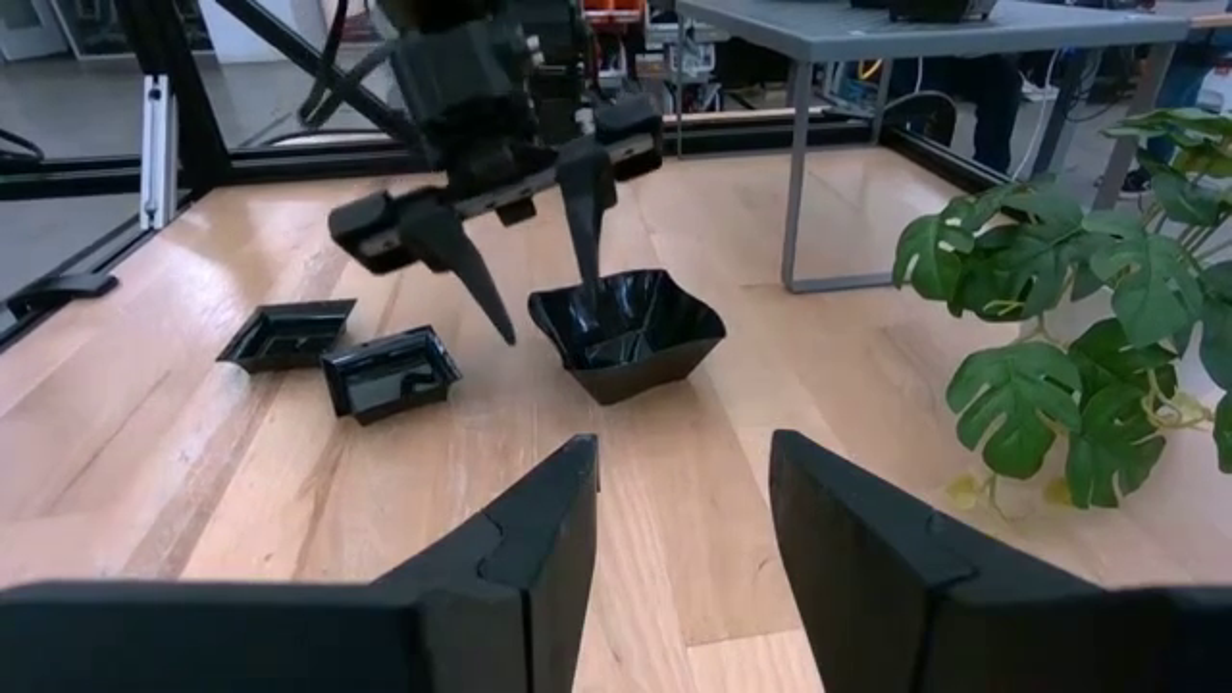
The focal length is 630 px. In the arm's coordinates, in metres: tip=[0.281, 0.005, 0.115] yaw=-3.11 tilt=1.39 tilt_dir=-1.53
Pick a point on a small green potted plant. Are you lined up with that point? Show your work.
Small green potted plant: pixel (1080, 393)
Where the gripper would land, going straight down: below the image
Offset right in the image: about 0.164 m
Offset up in the image: about 0.110 m
Image right, in the arm's axes = (cos(yaw), sin(yaw)) = (cos(-3.11), sin(-3.11)) = (-1.000, -0.032)
Image up, in the arm's axes = (-sin(yaw), cos(yaw)) = (0.032, -1.000)
Move = offset right * image right + offset up * image up = 0.164 * (-1.000, -0.032) + 0.110 * (0.032, -1.000) = (-0.160, -0.115) m
New position = tip + move = (0.281, 0.005) + (-0.160, -0.115) = (0.121, -0.110) m
Length of the move = sqrt((-0.160)^2 + (-0.115)^2) = 0.197 m
Lined up (within 0.02 m)? 0.197 >= 0.02, so no
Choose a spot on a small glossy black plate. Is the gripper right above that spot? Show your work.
Small glossy black plate: pixel (289, 333)
Where the gripper would land, going straight down: below the image
Offset right in the image: about -0.211 m
Offset up in the image: about 0.238 m
Image right, in the arm's axes = (cos(yaw), sin(yaw)) = (cos(-3.11), sin(-3.11)) = (-1.000, -0.032)
Image up, in the arm's axes = (-sin(yaw), cos(yaw)) = (0.032, -1.000)
Move = offset right * image right + offset up * image up = -0.211 * (-1.000, -0.032) + 0.238 * (0.032, -1.000) = (0.219, -0.231) m
New position = tip + move = (0.281, 0.005) + (0.219, -0.231) = (0.500, -0.226) m
Length of the move = sqrt(0.219^2 + (-0.231)^2) = 0.318 m
Lined up (within 0.02 m)? 0.318 >= 0.02, so no
